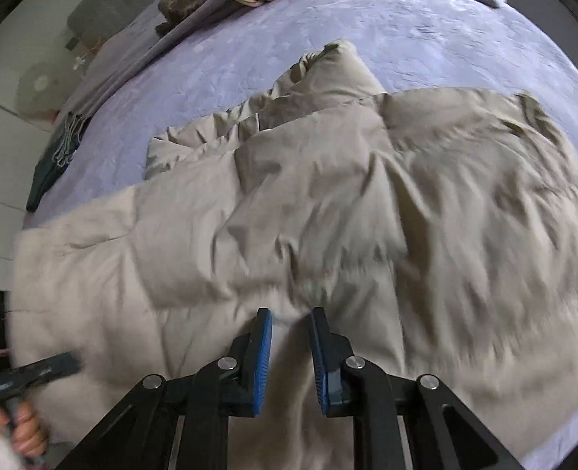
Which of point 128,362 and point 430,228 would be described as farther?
point 128,362

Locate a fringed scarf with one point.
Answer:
(55, 152)

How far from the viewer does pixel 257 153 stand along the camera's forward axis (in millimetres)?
132

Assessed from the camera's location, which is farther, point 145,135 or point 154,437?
point 145,135

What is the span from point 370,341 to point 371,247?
0.129 ft

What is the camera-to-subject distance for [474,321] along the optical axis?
0.245 ft

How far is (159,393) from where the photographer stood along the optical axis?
5.4 centimetres

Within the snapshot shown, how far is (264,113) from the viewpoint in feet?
0.555

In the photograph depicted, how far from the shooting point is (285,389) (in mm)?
91

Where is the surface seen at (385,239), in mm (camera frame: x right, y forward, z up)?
(41, 99, -1)

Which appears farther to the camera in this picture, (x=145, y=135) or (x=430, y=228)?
(x=145, y=135)

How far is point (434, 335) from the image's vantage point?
0.265 feet

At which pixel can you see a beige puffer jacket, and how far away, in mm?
(335, 204), 110 mm

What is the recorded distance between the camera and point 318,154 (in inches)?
4.67

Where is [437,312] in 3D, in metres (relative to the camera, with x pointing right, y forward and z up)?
(0.060, 0.082, -0.030)

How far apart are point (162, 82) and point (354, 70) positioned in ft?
1.392

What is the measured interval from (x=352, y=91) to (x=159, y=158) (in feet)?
0.595

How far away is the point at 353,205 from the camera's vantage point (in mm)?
107

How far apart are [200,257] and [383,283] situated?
89mm

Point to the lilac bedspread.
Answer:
(416, 40)
